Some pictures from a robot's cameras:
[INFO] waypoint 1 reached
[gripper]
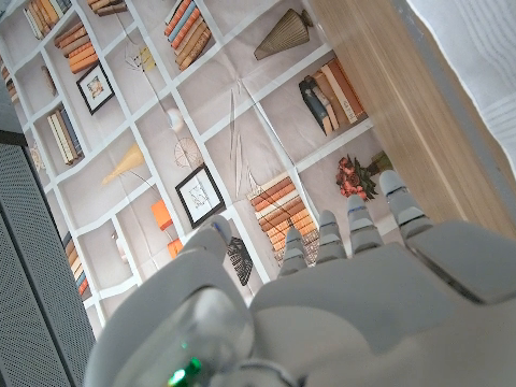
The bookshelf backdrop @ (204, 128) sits 568 millimeters from the camera.
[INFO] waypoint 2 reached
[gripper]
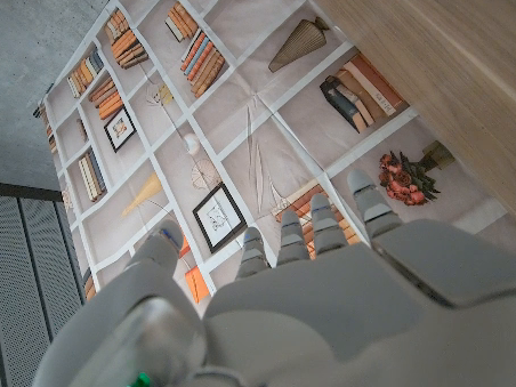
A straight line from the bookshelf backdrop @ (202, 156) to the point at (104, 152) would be 351 millimeters long.
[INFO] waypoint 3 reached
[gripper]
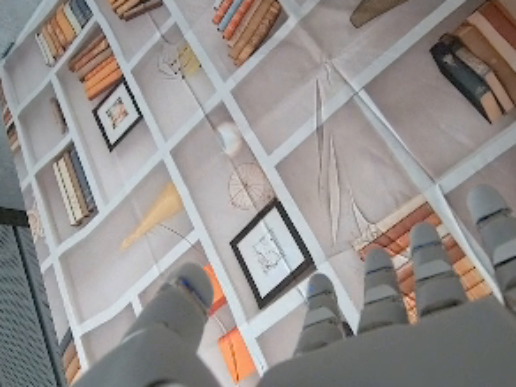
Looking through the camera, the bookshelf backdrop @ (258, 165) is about 579 millimeters away.
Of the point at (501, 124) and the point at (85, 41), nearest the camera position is the point at (501, 124).
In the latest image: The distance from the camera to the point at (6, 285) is 1479 millimeters.
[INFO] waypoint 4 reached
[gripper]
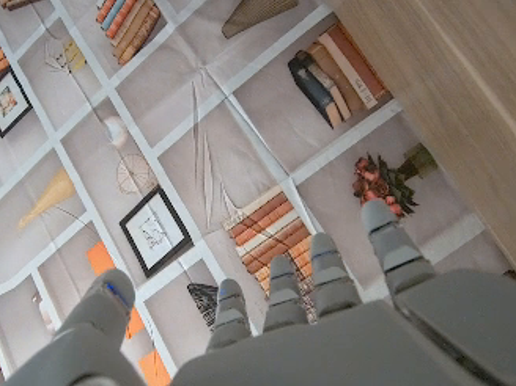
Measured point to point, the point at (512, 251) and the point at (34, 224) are 736 millimeters apart.
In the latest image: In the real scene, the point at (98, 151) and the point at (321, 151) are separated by 376 millimeters, point to point.
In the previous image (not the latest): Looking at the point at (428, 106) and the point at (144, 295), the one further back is the point at (144, 295).
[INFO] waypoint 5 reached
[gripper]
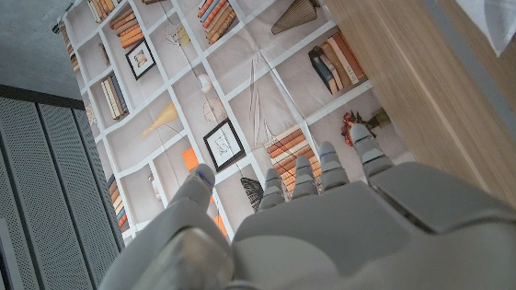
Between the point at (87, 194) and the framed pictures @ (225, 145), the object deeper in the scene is the point at (87, 194).
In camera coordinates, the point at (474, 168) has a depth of 307 millimeters.
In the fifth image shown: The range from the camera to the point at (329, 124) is 504 millimeters.
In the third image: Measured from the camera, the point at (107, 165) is 754 millimeters away.
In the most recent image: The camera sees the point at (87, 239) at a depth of 1156 millimeters.
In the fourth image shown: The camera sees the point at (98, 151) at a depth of 595 millimeters.
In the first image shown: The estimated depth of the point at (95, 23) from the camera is 688 millimeters.
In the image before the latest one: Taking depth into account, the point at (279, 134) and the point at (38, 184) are 449 millimeters apart.
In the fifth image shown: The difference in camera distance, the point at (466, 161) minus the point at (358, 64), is -188 millimeters.
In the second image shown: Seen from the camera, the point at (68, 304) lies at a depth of 1209 millimeters.
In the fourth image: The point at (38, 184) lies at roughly 608 millimeters from the camera.
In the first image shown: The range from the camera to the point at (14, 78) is 791 millimeters.
